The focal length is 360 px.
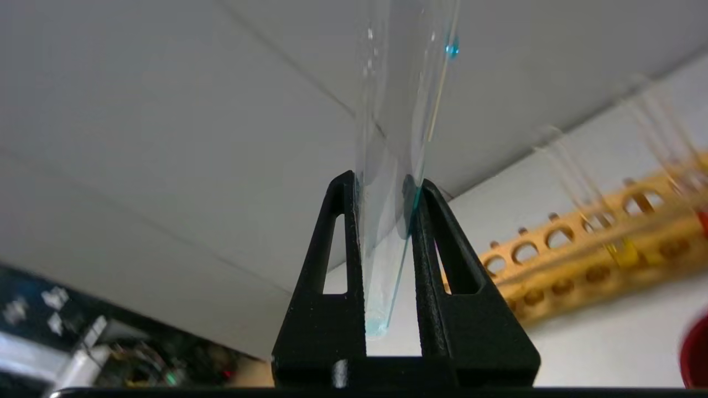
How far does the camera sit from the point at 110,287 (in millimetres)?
827

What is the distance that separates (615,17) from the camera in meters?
0.37

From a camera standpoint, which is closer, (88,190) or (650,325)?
(650,325)

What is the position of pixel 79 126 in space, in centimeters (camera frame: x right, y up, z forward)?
(-39.2, 10.0, 51.1)

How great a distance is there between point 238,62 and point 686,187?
1.460 ft

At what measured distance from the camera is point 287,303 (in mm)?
821

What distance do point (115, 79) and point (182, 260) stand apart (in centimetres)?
39.0

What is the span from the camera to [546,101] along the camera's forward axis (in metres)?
0.43

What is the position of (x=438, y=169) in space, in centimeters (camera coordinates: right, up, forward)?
(13.1, 3.9, 52.8)

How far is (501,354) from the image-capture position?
66mm

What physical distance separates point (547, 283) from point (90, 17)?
57.5 cm

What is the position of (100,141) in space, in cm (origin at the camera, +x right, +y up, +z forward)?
(-37.3, 8.2, 52.9)

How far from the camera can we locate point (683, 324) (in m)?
0.27

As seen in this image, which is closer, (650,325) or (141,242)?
(650,325)

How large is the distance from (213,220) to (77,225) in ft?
0.90

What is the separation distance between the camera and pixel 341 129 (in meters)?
0.50

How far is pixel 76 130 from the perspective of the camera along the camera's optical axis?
0.52m

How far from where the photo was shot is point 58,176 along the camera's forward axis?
1.912ft

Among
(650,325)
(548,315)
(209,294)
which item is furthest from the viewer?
(209,294)

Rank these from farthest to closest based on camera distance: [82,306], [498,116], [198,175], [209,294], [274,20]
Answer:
[82,306], [209,294], [198,175], [498,116], [274,20]

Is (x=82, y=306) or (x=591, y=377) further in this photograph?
(x=82, y=306)

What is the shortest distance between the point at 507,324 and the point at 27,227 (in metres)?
0.90

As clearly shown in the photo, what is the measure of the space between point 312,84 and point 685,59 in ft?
1.37
